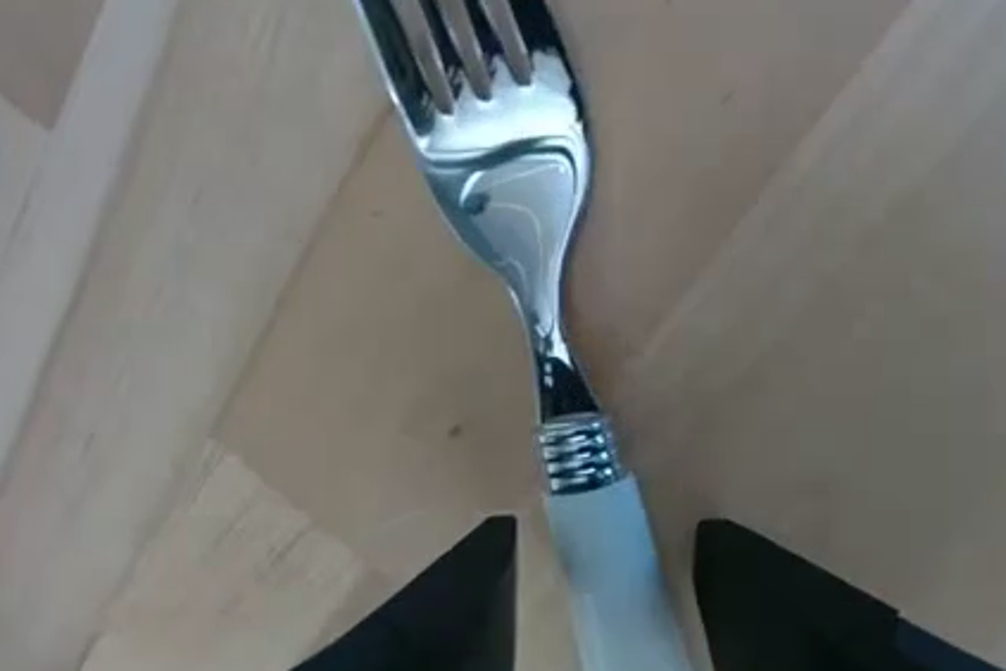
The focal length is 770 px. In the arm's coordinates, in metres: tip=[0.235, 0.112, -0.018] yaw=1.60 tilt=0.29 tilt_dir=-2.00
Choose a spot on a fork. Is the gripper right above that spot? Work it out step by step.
Fork: pixel (495, 132)
Spot straight below the gripper: (608, 547)
Offset right in the picture ~ -0.014 m
Offset up in the picture ~ 0.056 m
Picture right, in the arm's axes = (cos(yaw), sin(yaw)) = (cos(1.60), sin(1.60)) = (-0.029, 1.000)
Picture up, in the arm's axes = (-sin(yaw), cos(yaw)) = (-1.000, -0.029)
Move = offset right * picture right + offset up * picture up = -0.014 * (-0.029, 1.000) + 0.056 * (-1.000, -0.029) = (-0.056, -0.016) m
Goal = tip + move = (0.235, 0.112) + (-0.056, -0.016) = (0.179, 0.096) m
Length of the move = sqrt((-0.056)**2 + (-0.016)**2) = 0.058 m
Lined up (within 0.02 m)? 0.058 >= 0.02, so no
